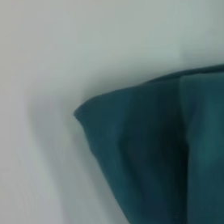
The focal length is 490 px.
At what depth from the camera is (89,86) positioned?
257 millimetres

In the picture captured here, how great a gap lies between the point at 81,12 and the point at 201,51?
67 millimetres

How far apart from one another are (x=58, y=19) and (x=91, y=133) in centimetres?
6.1

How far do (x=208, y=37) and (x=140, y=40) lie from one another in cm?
3.8

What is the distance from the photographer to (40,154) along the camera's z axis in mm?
250

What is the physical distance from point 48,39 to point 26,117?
4.2 cm

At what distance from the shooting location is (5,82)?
251mm

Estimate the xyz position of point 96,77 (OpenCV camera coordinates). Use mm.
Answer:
(-8, -18, 258)

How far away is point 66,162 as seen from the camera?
0.252 meters

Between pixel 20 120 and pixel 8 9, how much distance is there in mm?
56

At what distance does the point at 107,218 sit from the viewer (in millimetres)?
250

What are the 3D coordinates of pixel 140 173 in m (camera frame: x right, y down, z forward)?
(0.014, 0.032, 0.251)

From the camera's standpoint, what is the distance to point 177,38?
0.267 m

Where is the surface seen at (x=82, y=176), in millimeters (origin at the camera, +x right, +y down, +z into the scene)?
(-15, 33, 252)

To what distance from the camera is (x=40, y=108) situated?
25.3 centimetres

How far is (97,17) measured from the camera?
0.262 meters

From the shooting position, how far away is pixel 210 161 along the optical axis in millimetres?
248
